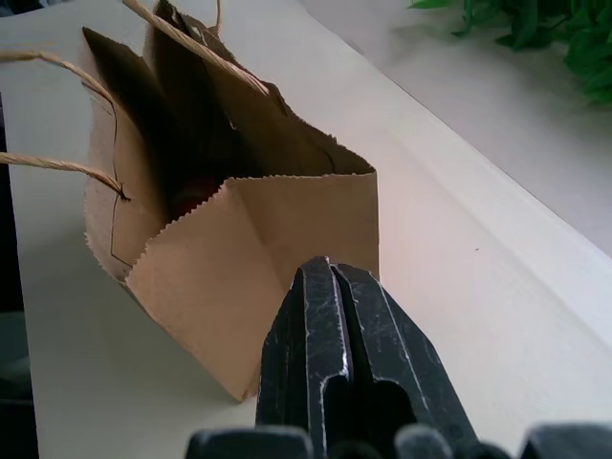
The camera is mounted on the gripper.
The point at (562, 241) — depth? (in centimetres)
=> 26.1cm.
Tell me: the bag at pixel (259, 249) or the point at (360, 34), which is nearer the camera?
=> The bag at pixel (259, 249).
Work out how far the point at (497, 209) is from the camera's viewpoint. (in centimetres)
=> 28.3cm.
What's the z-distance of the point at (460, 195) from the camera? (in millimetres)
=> 294mm.
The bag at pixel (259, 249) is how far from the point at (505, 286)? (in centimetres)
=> 17.3cm.
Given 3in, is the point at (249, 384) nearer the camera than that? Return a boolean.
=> False
